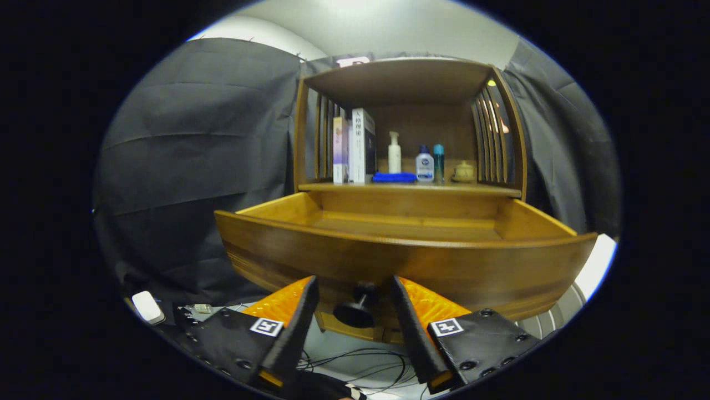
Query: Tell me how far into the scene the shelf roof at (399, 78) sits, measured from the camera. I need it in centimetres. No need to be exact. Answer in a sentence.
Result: Looking through the camera, the shelf roof at (399, 78) is about 41 centimetres away.
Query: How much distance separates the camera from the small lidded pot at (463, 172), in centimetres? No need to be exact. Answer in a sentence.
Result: The z-distance from the camera to the small lidded pot at (463, 172) is 52 centimetres.
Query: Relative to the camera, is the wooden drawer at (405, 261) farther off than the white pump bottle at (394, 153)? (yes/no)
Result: no
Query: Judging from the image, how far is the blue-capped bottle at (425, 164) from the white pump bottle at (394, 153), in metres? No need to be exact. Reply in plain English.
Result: Straight-line distance, the blue-capped bottle at (425, 164) to the white pump bottle at (394, 153): 0.11 metres.
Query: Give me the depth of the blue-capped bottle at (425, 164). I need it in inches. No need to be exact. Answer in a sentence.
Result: From where the picture was taken, the blue-capped bottle at (425, 164) is about 22 inches away.
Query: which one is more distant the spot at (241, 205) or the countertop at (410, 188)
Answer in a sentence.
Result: Between the spot at (241, 205) and the countertop at (410, 188), the greater distance from the camera belongs to the spot at (241, 205).
